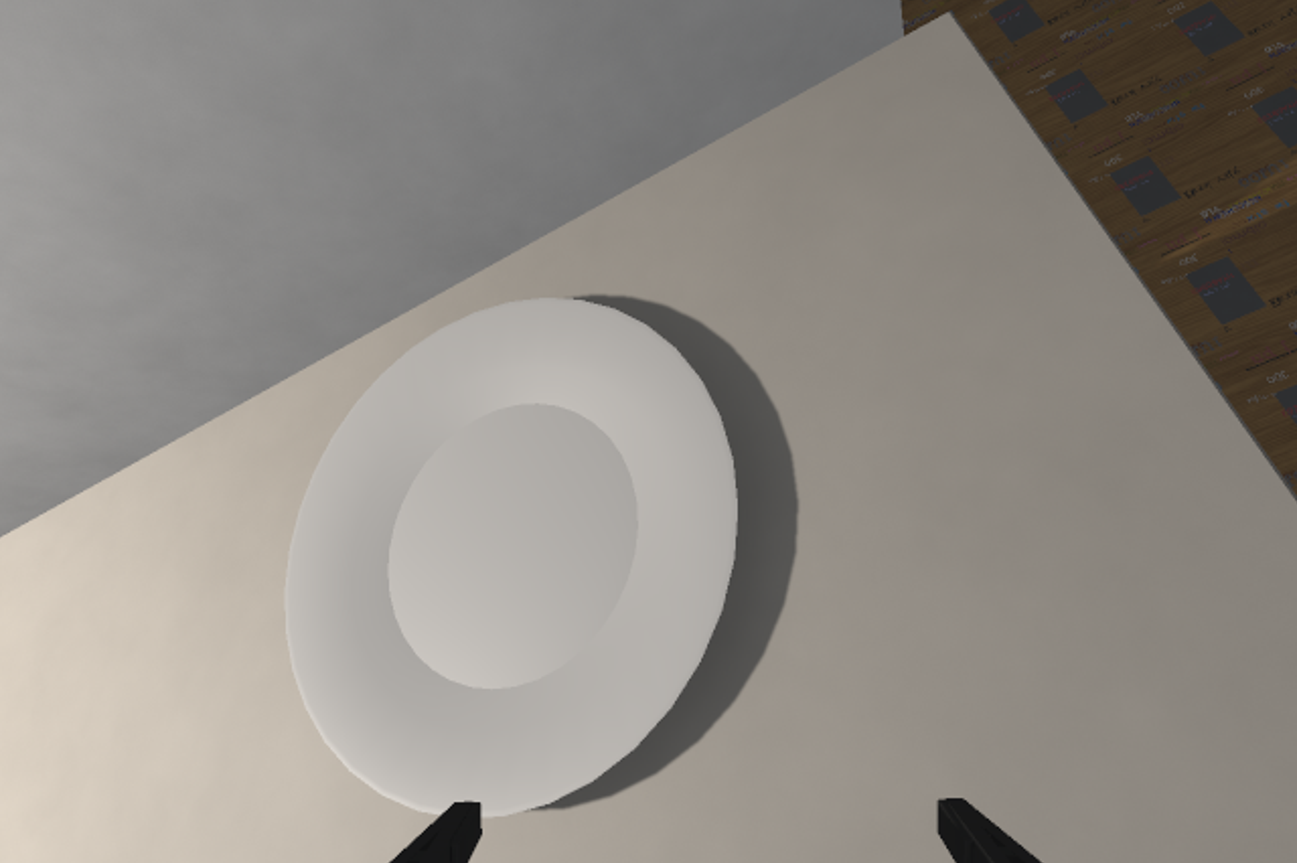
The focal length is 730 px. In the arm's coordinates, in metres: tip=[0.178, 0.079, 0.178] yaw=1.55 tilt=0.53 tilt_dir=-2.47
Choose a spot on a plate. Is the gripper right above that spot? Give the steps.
Plate: at (511, 558)
Going straight down, the gripper lands at: (834, 769)
Gap right in the picture ~ -0.150 m
Gap up in the picture ~ 0.093 m
Picture right, in the arm's axes = (cos(yaw), sin(yaw)) = (cos(1.55), sin(1.55)) = (0.021, 1.000)
Picture up, in the arm's axes = (-sin(yaw), cos(yaw)) = (-1.000, 0.021)
Move = gap right * picture right + gap up * picture up = -0.150 * (0.021, 1.000) + 0.093 * (-1.000, 0.021) = (-0.096, -0.148) m
Target = tip + move = (0.178, 0.079) + (-0.096, -0.148) = (0.082, -0.069) m
Length of the move = sqrt((-0.096)**2 + (-0.148)**2) = 0.176 m
Lined up (within 0.02 m)? 0.176 >= 0.02, so no
